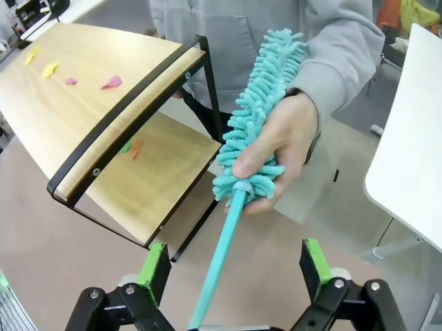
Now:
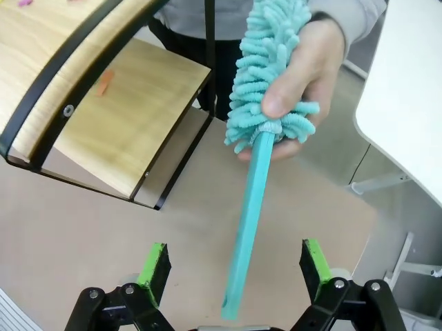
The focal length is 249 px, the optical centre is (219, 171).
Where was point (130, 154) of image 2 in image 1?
[149, 210]
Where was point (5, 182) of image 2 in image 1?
[42, 219]
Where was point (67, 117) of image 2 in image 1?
[95, 176]
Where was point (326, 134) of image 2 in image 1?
[355, 201]
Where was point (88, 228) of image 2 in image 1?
[111, 270]
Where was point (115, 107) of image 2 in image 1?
[141, 171]
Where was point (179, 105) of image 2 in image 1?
[193, 174]
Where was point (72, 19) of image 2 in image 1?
[104, 106]
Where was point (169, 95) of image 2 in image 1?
[185, 164]
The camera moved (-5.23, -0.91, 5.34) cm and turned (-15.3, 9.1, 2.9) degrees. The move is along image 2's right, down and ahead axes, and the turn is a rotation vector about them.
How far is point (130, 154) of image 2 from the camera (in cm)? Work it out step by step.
Match in image 1: (149, 210)
Lens distortion: too large to triangulate
Estimated depth: about 29.1 cm
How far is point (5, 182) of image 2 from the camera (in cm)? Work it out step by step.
Match in image 1: (42, 219)
Lens distortion: too large to triangulate
Estimated depth: about 43.2 cm
